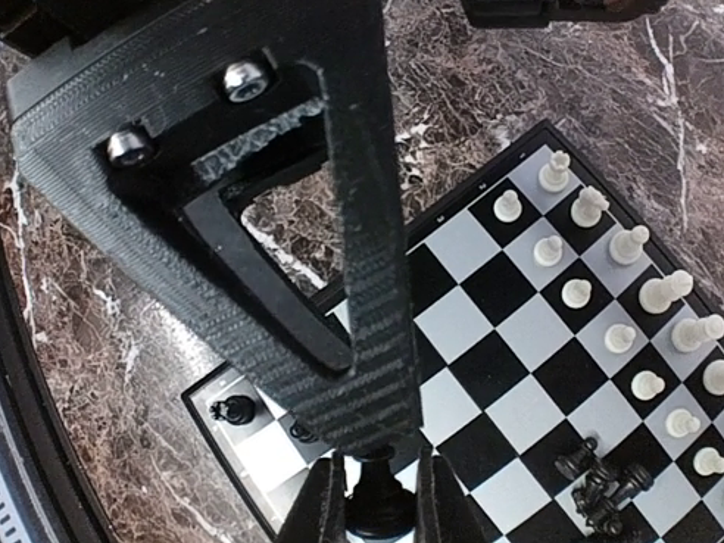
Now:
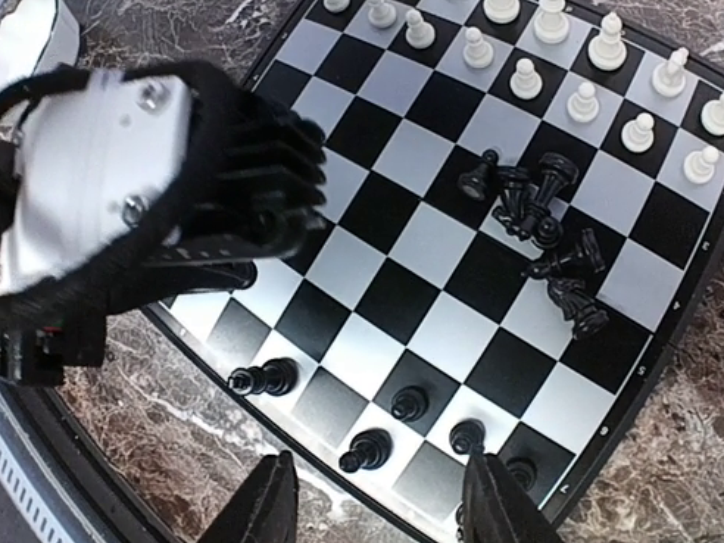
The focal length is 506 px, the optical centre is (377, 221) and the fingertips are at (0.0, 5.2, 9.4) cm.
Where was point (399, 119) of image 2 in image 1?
[526, 373]
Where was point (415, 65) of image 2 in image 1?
[559, 322]
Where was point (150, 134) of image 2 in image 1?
out of view
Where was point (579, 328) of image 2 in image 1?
out of view
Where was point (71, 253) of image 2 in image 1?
out of view
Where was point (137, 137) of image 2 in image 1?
out of view
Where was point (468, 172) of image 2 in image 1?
[568, 455]
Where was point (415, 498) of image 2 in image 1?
out of view
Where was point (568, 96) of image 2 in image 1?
[672, 409]
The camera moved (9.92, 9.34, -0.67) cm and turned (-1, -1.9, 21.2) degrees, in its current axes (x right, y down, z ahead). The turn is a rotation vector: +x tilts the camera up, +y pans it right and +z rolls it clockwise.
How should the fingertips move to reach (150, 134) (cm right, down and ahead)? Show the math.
Same point in image 1: out of view, so can't triangulate
Depth by eye ≈ 9.6 cm
Right of the camera ≈ -4.7 cm
Down from the camera ≈ -1.8 cm
From the fingertips = (right, down, depth) − fingertips = (-4.7, -1.8, 9.6) − (0.0, 5.2, 9.4) = (-4.7, -7.0, 0.2) cm
Between the fingers? no
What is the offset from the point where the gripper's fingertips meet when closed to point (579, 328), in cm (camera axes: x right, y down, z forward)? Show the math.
Same point in image 1: out of view, so can't triangulate
Depth by eye ≈ 19.9 cm
Right of the camera ≈ 8.5 cm
Down from the camera ≈ 4.5 cm
From the fingertips = (right, down, depth) − fingertips = (8.5, 4.5, 19.9) − (0.0, 5.2, 9.4) = (8.5, -0.7, 10.5) cm
Between the fingers? no
